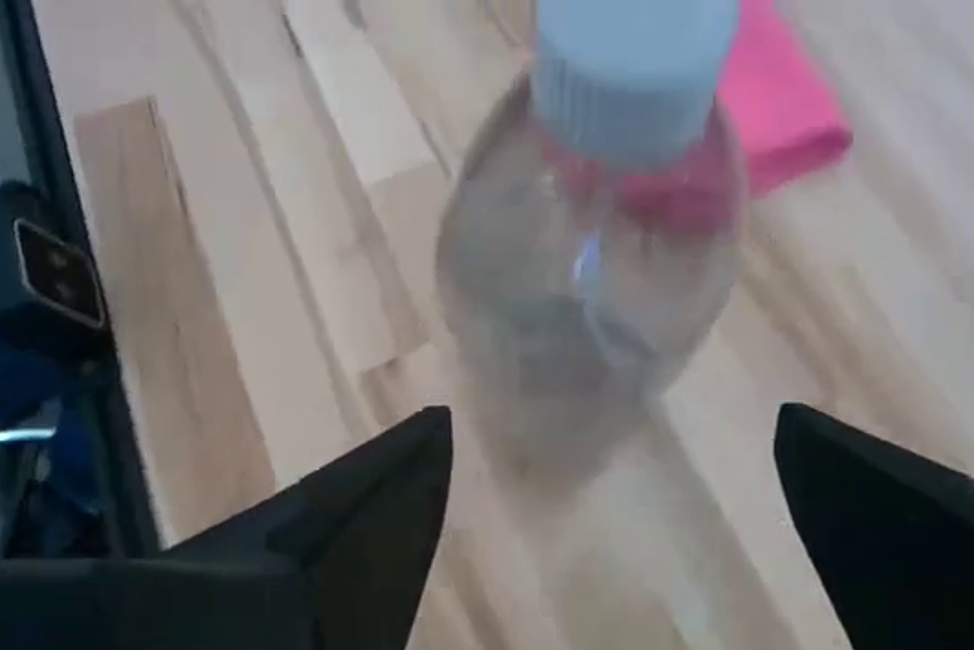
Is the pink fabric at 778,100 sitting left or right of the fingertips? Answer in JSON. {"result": "right"}
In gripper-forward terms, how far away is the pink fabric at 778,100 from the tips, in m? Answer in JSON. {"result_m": 0.268}
